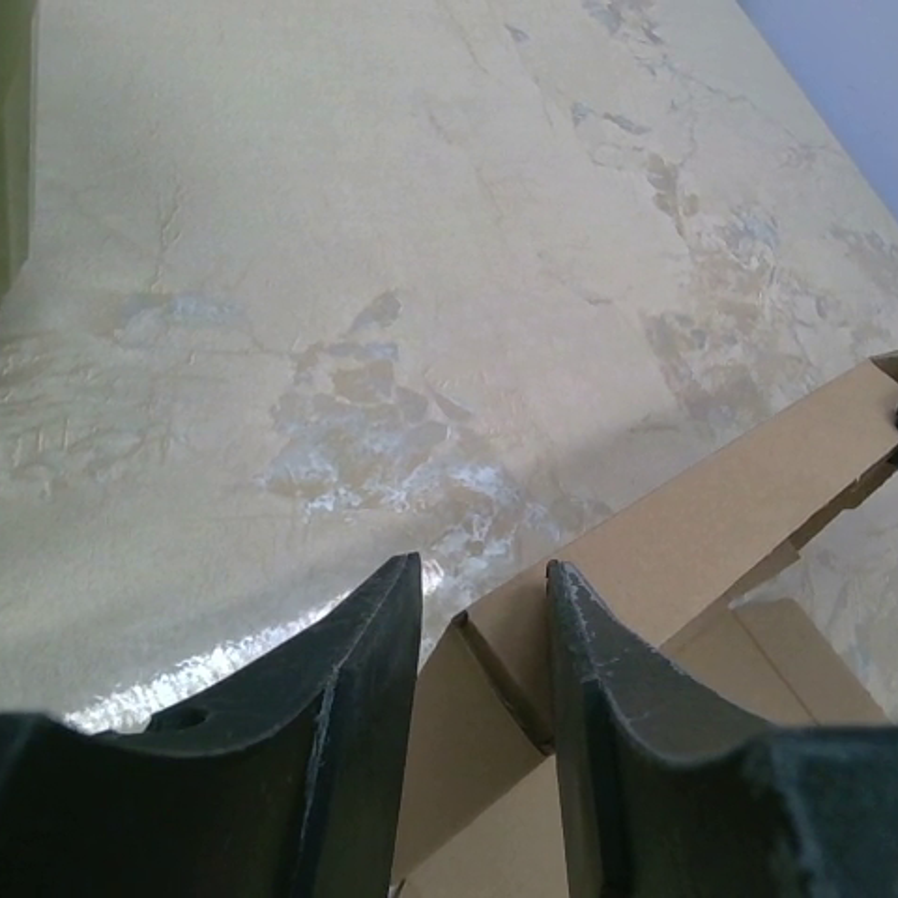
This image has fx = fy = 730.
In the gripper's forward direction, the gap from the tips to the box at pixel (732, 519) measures 3 cm.
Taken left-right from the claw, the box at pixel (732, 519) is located 6 cm to the right.
